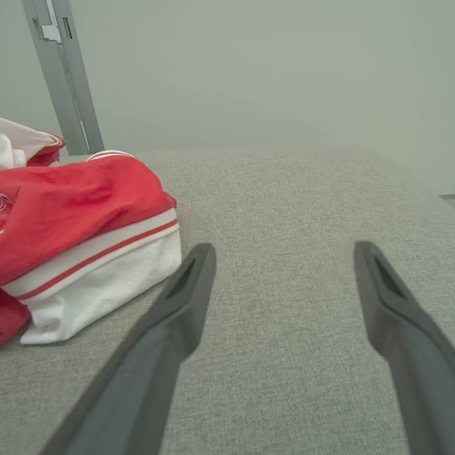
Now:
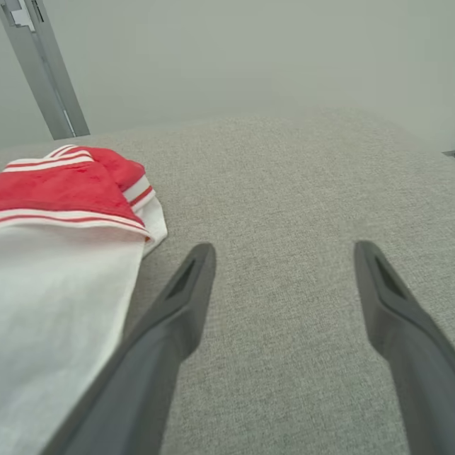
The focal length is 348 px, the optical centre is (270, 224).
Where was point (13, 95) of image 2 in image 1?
[33, 103]
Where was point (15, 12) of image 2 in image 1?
[46, 26]
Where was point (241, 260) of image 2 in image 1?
[246, 302]
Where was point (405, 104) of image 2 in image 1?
[414, 146]
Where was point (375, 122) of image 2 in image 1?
[385, 167]
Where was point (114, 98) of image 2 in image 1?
[132, 114]
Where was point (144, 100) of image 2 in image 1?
[160, 120]
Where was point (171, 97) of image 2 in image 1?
[187, 119]
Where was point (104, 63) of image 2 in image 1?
[125, 81]
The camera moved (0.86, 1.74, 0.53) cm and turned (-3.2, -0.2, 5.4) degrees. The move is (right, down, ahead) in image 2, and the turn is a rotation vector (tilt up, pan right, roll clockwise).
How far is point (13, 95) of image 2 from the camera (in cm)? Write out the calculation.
Match in image 1: (33, 103)
Lens distortion: too large to triangulate
Depth by eye: about 64.7 cm
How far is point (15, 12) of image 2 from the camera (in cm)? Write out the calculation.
Match in image 1: (46, 26)
Lens distortion: too large to triangulate
Depth by eye: about 57.9 cm
